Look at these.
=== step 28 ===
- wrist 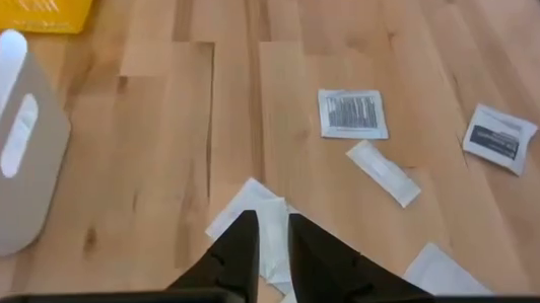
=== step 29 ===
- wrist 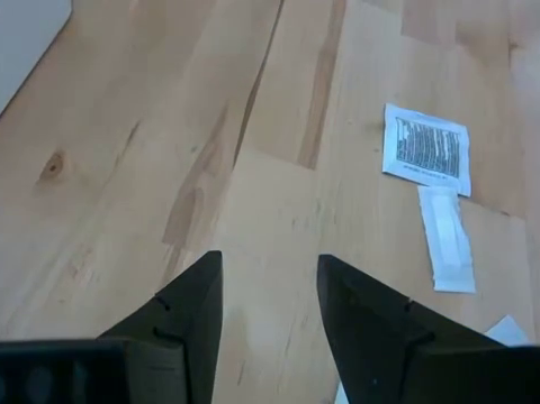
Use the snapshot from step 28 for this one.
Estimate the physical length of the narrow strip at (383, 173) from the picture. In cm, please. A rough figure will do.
6
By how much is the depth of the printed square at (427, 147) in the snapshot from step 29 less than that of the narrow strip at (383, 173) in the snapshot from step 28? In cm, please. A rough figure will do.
4
